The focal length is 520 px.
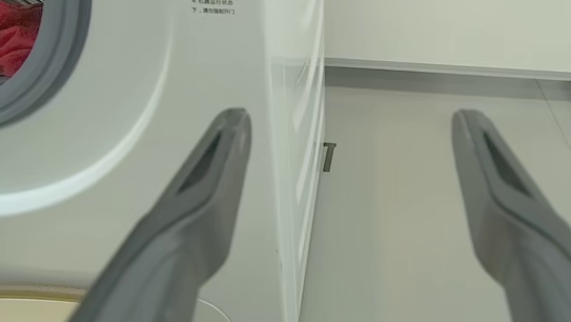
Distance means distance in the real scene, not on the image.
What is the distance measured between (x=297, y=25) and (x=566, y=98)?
773 mm

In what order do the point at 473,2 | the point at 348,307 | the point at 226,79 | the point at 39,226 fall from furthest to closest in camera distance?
the point at 473,2 → the point at 348,307 → the point at 39,226 → the point at 226,79

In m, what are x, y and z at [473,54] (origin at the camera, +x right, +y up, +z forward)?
(0.351, 0.198, 0.933)

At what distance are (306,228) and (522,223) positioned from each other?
588mm

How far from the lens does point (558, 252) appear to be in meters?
0.071

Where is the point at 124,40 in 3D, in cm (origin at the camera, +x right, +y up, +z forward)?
(-11.0, 8.3, 35.7)

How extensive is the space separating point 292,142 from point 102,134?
0.156 meters

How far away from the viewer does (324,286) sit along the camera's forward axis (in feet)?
2.166

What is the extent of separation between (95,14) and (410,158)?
608mm

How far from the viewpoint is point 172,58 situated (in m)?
0.341

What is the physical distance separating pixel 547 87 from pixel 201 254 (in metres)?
1.103

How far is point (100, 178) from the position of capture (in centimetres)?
41.6

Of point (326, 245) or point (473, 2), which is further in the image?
point (473, 2)

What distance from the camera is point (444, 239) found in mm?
715

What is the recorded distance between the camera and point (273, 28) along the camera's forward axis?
34.1 cm

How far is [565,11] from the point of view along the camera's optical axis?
84.6 centimetres

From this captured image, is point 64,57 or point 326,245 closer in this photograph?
point 64,57

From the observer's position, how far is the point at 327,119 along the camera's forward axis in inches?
37.11

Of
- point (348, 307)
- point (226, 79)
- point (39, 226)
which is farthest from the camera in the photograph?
point (348, 307)

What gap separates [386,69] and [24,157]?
795mm

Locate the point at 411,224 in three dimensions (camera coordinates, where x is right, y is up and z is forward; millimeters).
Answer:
(175, -87, 735)

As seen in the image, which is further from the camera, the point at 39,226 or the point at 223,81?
the point at 39,226

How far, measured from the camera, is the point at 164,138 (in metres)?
0.385
